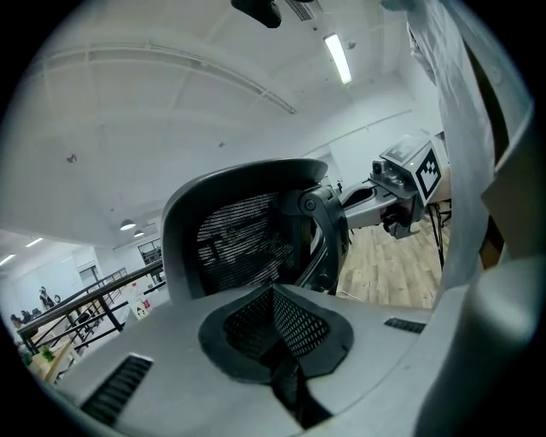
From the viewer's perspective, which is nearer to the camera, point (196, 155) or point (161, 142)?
point (161, 142)

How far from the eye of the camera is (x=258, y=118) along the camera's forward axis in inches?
115.25

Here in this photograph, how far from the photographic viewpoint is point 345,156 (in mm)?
2683

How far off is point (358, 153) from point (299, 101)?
1.952 metres

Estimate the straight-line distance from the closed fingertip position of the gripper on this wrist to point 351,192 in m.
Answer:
0.188

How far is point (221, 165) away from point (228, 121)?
2.156m

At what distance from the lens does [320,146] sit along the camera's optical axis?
290.9cm

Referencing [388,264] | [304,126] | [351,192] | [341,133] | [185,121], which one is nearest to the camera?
[351,192]

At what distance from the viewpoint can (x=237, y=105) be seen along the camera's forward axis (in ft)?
7.350

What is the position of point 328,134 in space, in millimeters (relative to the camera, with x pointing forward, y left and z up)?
(2685, -1356, 2063)

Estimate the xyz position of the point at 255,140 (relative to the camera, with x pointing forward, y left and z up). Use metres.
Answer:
(3.833, 0.565, 2.569)

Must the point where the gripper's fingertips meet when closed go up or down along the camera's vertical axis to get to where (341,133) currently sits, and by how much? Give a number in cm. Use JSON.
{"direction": "up", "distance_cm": 206.0}

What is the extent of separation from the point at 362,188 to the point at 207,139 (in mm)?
3944

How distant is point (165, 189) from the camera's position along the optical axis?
13.502 ft

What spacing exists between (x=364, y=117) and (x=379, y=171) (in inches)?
134.66

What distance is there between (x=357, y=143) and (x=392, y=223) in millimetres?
3351

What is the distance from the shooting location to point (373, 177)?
0.594 feet

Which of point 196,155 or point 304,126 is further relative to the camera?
point 196,155

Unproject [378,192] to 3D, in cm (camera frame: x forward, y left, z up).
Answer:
(16.2, -16.1, 3.9)

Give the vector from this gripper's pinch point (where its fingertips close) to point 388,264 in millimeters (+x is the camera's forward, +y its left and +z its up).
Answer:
(1068, -1373, -494)

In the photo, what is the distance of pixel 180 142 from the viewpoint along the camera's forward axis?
2546mm

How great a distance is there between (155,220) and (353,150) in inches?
319.20

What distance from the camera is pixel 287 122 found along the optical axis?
10.185 ft

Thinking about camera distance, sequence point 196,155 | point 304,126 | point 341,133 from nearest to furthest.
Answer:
point 341,133 → point 304,126 → point 196,155

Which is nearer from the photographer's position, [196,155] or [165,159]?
[165,159]

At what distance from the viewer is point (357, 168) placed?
262.9 centimetres

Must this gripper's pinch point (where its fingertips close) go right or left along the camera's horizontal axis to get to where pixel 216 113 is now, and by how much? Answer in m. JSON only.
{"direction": "left", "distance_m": 1.253}
